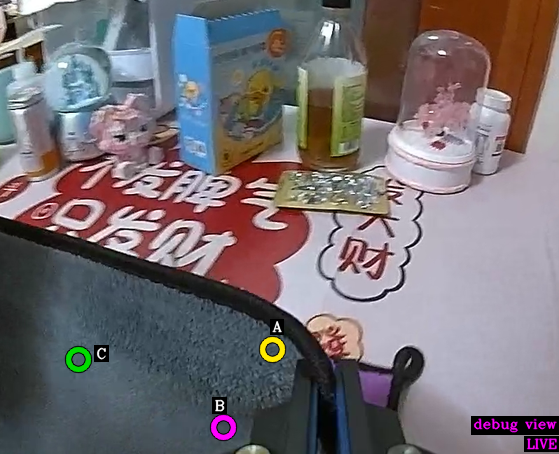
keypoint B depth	15.2 cm
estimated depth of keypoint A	13.8 cm
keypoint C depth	18.9 cm
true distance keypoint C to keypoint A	11.3 cm
